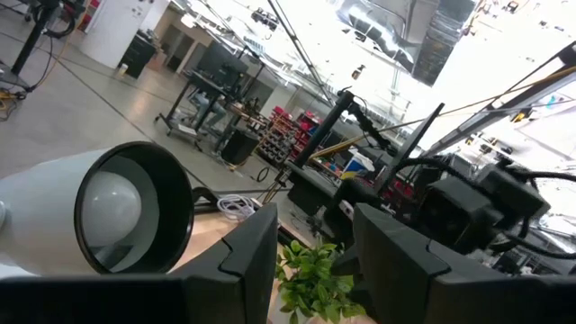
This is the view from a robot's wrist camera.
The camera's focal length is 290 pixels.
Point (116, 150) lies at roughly 209 millimeters from the camera.
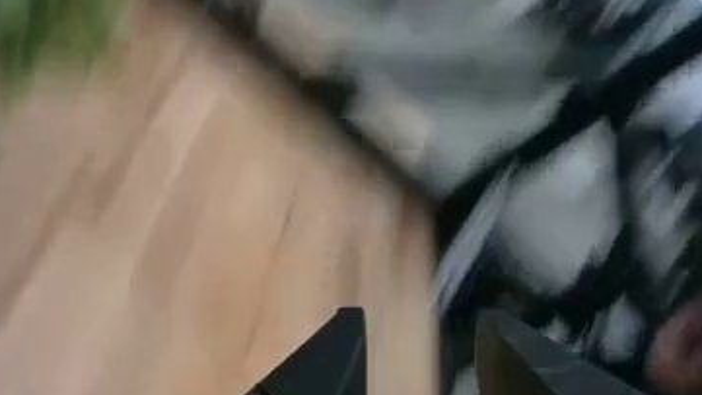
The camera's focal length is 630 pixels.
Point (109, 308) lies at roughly 348 millimeters from the camera.
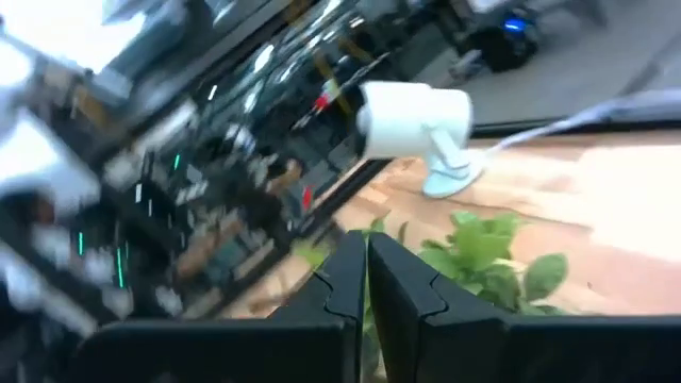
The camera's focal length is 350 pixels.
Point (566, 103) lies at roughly 2144 millimeters from the camera.
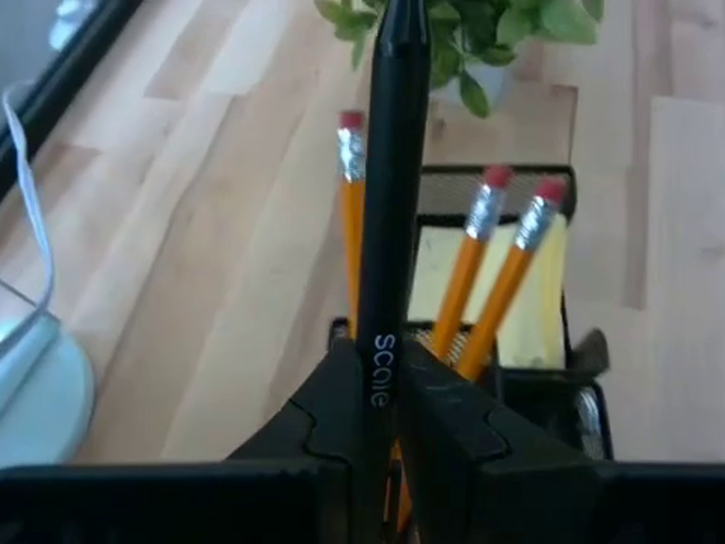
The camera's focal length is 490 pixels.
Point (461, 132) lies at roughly 322 millimeters from the camera.
